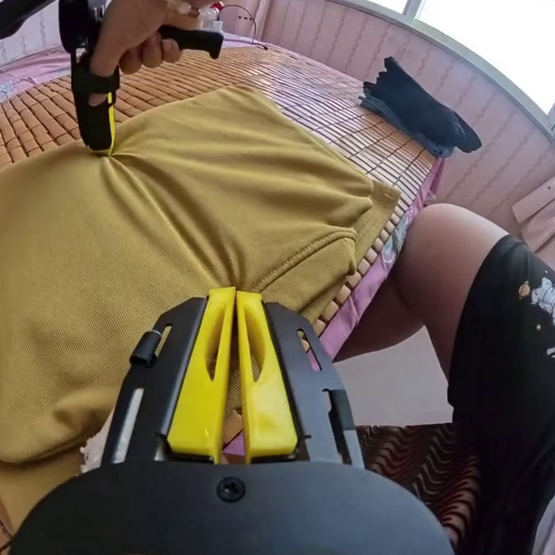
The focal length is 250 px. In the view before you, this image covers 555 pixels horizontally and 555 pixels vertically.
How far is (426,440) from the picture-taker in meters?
0.302

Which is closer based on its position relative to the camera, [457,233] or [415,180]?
[457,233]

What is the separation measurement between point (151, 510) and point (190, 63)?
873 millimetres

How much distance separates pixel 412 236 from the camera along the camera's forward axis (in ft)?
1.282

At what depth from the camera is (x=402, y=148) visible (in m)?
0.534

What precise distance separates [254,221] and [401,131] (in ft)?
2.102

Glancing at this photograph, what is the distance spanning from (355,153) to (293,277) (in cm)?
33.7

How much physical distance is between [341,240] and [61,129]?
44.9cm

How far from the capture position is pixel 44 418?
10.4 cm

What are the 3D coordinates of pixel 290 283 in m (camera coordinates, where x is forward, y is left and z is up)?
(0.222, -0.012, -0.005)

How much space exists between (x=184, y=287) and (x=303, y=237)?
4.93 inches

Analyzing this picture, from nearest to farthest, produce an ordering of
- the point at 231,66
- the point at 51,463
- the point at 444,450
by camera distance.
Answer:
the point at 51,463, the point at 444,450, the point at 231,66

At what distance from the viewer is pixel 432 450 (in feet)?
0.907

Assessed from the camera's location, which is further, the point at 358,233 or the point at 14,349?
the point at 358,233

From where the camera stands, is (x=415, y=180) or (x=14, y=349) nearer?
(x=14, y=349)

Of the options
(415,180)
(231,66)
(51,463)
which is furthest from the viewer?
(231,66)

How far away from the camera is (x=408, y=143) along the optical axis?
57.4 cm

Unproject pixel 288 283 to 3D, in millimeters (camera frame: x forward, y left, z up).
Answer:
(221, -10, -5)

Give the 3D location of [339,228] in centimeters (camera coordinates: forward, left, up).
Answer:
(27.6, -6.9, 5.4)

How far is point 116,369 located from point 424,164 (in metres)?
0.684

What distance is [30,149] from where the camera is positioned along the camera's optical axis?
0.754 ft

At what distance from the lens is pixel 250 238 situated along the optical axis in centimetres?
22.8

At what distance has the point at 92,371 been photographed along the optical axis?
0.131 m
